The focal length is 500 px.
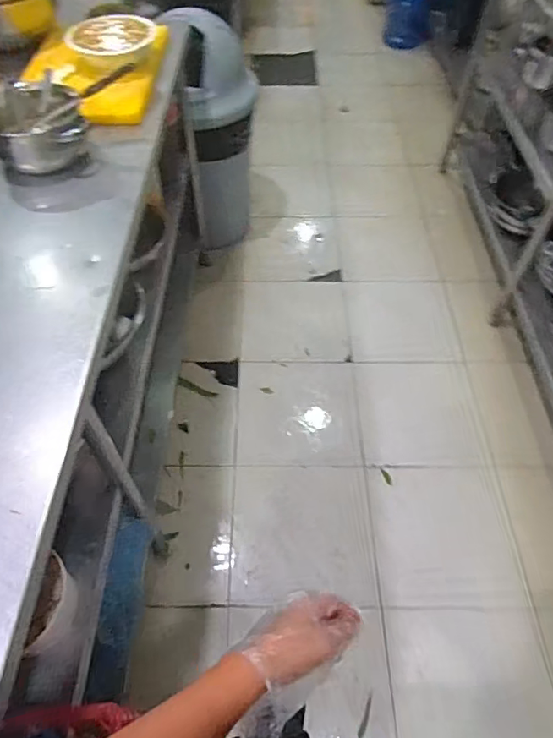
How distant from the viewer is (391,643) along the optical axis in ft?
4.39

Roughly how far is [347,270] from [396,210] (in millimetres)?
500

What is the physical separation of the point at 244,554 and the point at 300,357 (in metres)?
0.76

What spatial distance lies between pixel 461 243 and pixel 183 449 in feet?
5.98

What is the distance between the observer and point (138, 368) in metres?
1.20

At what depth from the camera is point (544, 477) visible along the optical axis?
64.89 inches

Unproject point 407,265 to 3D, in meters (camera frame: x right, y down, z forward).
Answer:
(0.602, -0.473, 2.306)

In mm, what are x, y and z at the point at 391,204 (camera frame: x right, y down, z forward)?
(576, -831, 2533)

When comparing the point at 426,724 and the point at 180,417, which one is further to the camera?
the point at 180,417

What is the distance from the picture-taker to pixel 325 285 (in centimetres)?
209.3

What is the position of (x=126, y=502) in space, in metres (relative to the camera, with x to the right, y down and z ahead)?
(-0.312, 0.278, 1.027)

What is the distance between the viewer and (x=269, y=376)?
1.86 metres

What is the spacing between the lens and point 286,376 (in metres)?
1.86

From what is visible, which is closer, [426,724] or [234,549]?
[426,724]

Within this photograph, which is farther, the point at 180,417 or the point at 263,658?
the point at 180,417

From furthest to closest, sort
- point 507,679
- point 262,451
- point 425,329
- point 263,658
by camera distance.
point 425,329 → point 262,451 → point 507,679 → point 263,658

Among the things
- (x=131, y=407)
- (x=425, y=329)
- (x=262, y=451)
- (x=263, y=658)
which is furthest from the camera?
(x=425, y=329)

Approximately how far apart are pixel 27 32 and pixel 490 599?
6.521 feet

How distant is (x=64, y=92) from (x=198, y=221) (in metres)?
1.00

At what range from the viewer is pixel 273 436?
1713 millimetres

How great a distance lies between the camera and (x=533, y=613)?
4.657 feet

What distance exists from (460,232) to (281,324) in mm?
1233

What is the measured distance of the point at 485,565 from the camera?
1.45 m
